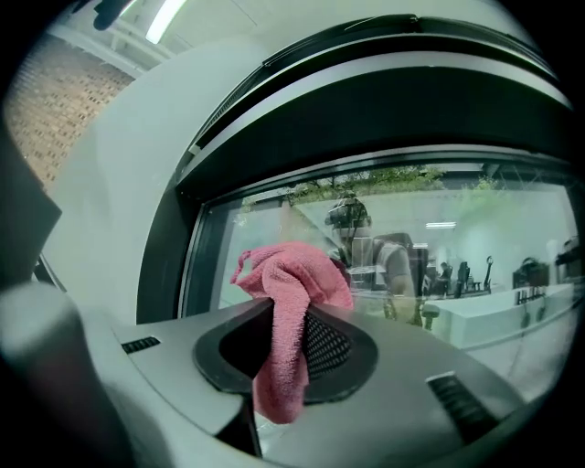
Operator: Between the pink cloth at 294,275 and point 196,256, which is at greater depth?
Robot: Farther: point 196,256
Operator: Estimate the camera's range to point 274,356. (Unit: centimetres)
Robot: I'd estimate 8.5 cm.
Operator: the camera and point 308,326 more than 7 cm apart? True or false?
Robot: True.
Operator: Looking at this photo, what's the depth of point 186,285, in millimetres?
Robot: I'd estimate 267 mm.
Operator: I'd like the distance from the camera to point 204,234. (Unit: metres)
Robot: It's roughly 0.315 m from the lens.
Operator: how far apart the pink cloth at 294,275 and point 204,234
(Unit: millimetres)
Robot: About 309 mm apart.
